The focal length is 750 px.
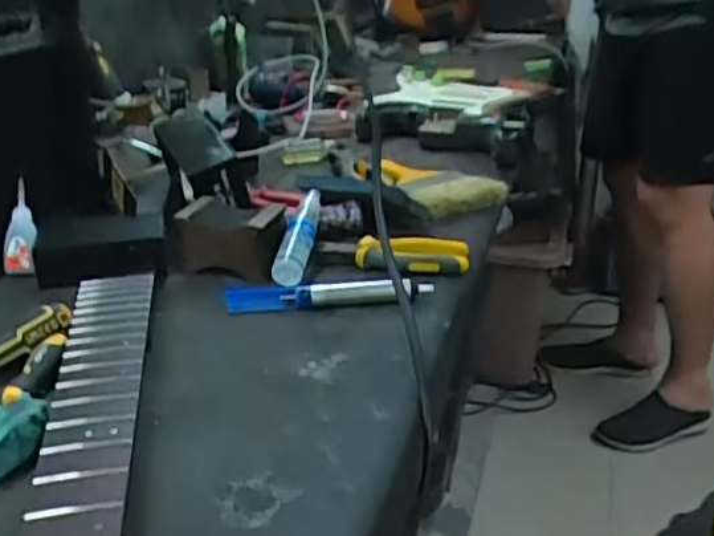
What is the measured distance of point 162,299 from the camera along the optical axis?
677mm

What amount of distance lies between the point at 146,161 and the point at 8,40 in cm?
28.5

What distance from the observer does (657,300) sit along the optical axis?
2.250m

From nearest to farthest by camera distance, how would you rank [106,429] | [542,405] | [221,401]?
1. [106,429]
2. [221,401]
3. [542,405]

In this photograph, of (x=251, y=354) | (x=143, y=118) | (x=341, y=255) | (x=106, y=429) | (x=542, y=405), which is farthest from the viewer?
(x=542, y=405)

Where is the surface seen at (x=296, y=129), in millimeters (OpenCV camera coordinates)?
(-105, -237, 1289)

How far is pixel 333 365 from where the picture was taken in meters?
0.568

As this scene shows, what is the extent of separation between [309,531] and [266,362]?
6.84 inches

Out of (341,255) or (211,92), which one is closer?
(341,255)

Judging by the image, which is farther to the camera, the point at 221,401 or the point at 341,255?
the point at 341,255

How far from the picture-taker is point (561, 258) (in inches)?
70.47

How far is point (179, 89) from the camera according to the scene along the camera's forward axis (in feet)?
3.862

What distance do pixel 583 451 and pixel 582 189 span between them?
0.844 m

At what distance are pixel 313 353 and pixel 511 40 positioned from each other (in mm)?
1778

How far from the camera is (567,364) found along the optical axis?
6.449ft

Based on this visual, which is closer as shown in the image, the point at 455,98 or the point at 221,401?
the point at 221,401

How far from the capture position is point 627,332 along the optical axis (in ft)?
6.846

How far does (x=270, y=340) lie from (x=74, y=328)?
0.504 feet

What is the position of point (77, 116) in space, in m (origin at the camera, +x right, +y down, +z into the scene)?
(-0.325, -0.176, 0.862)

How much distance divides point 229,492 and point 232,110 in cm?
90.6

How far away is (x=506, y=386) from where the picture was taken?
6.012 feet

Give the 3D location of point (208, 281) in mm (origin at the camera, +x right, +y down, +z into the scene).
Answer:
(-140, 13, 707)

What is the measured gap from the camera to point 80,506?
1.298 ft
